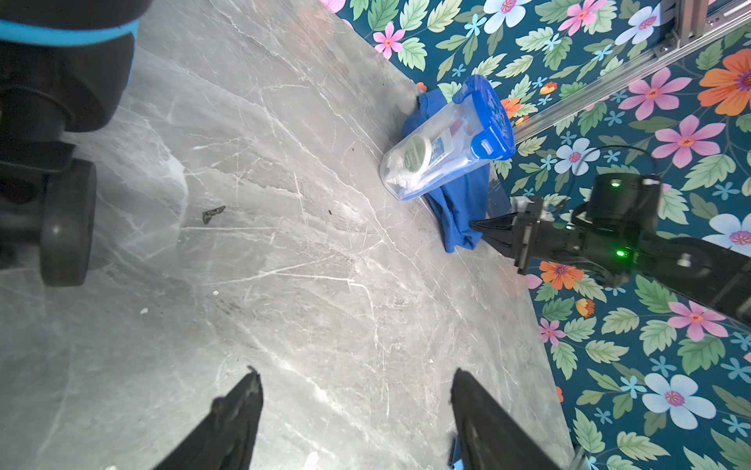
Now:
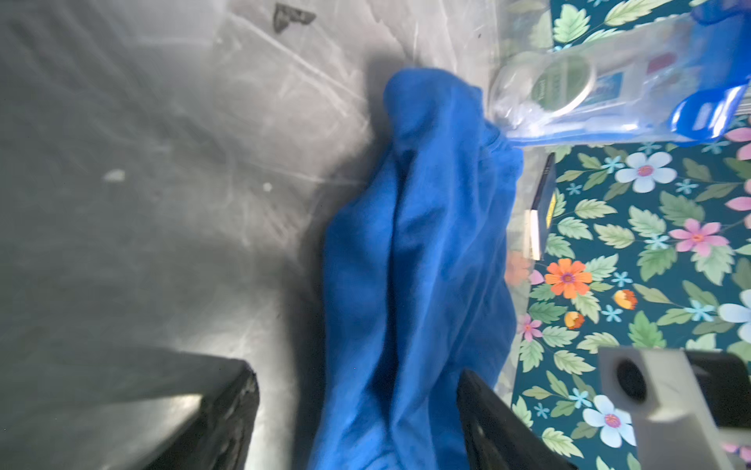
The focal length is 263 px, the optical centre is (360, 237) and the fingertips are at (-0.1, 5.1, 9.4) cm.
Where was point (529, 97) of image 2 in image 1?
[403, 167]
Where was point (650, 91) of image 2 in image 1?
[463, 141]
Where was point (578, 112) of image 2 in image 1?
[432, 166]
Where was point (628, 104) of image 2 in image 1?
[452, 152]
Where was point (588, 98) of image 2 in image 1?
[432, 156]
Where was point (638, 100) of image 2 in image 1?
[453, 149]
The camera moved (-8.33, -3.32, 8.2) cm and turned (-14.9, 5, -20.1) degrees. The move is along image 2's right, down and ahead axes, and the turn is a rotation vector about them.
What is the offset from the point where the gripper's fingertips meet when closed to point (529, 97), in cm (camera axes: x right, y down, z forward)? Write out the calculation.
Same point in image 1: (403, 167)
Lens distortion: small
With the camera's turn undone = (403, 167) rotated by (14.9, -5, 20.1) degrees = (419, 107)
Disparity in x = 419 - 529 = -110 px
Pixels from centre = 419 - 360 = 59 px
Depth = (focal length * move right - pixels from centre * move ahead) / disparity = (263 * (-8.33) - 59 * 8.2) / (-110) = (-2190.79 - 483.8) / (-110) = -2674.59 / (-110) = 24.3 cm
Right of the camera ≈ 15.7 cm
Down from the camera ≈ -12.1 cm
From the fingertips = (right, down, depth) - fingertips = (15.7, -12.1, 24.3) - (-0.1, 5.1, 9.4) = (15.8, -17.2, 14.9) cm
Is that point where the fingertips would close? no
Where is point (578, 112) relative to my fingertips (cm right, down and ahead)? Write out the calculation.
Same point in image 1: (432, 166)
Lens distortion: small
With the camera's turn undone = (432, 166) rotated by (14.9, -5, 20.1) degrees = (448, 118)
Disparity in x = 448 - 578 = -130 px
Pixels from centre = 448 - 360 = 88 px
Depth = (focal length * move right - pixels from centre * move ahead) / disparity = (263 * (-8.33) - 88 * 8.2) / (-130) = (-2190.79 - 721.6) / (-130) = -2912.39 / (-130) = 22.4 cm
Right of the camera ≈ 18.7 cm
Down from the camera ≈ -10.0 cm
From the fingertips = (right, down, depth) - fingertips = (18.7, -10.0, 22.4) - (-0.1, 5.1, 9.4) = (18.8, -15.1, 13.0) cm
Is that point where the fingertips would close? no
